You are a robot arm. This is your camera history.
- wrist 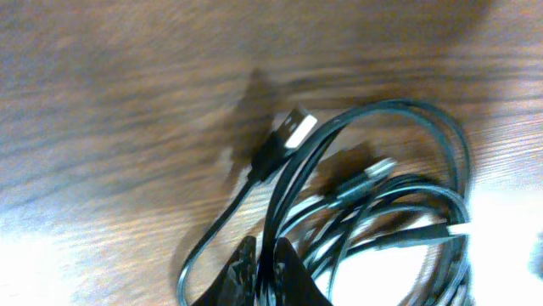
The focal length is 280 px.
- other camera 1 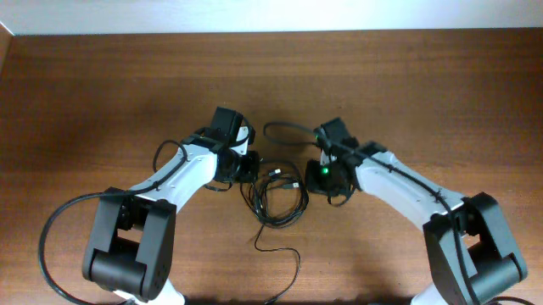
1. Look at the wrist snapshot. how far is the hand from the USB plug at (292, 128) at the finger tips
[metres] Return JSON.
{"estimate_m": 0.045}
